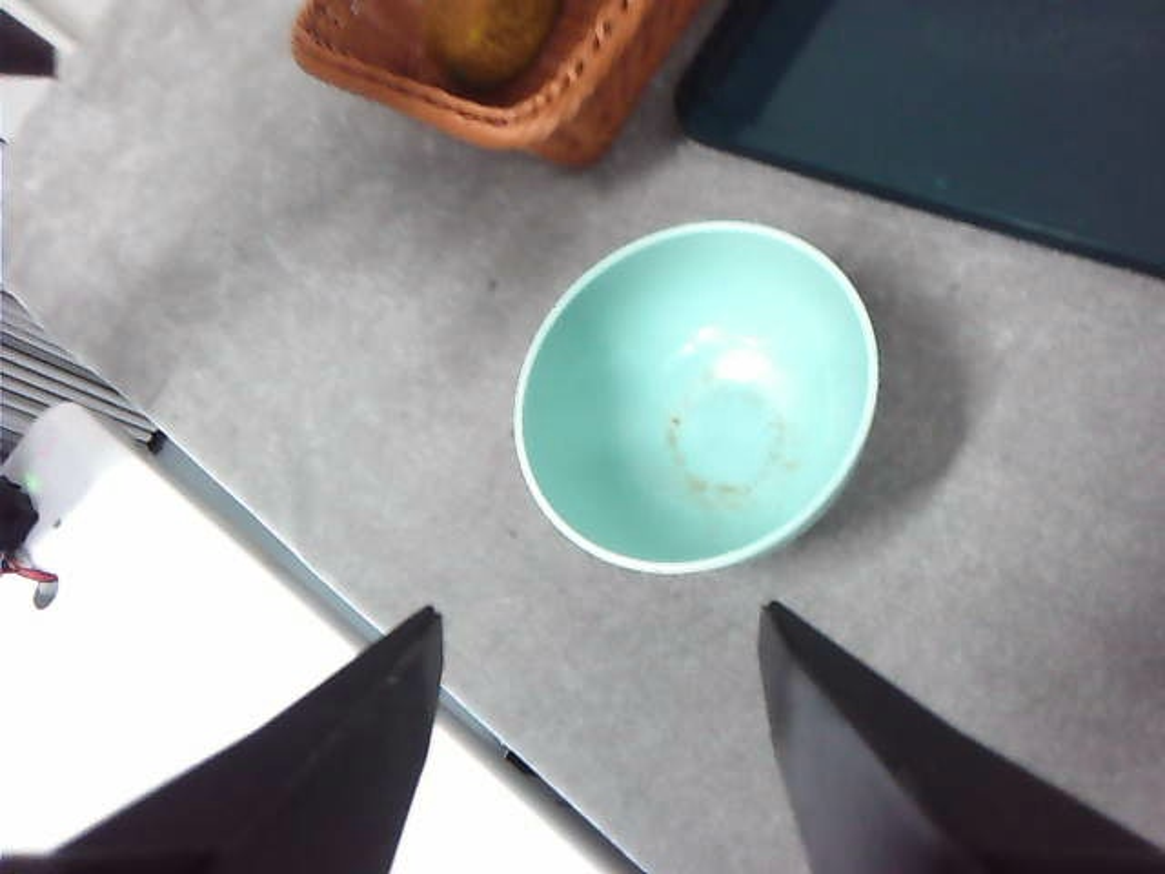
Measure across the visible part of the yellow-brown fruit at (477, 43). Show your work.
Actual span: about 5.8 cm
Opposite edges: (426, 43), (541, 43)
Span in the image = 541 - 426 = 115 px
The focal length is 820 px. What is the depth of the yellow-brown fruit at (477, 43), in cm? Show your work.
Depth = focal length * actual span / span in the image = 820 * 5.8 / 115 = 41.4 cm
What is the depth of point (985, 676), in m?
0.249
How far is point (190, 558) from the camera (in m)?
0.400
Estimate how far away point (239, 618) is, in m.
0.375
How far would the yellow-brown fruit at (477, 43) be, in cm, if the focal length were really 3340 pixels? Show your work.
Depth = focal length * actual span / span in the image = 3340 * 5.8 / 115 = 168.5 cm
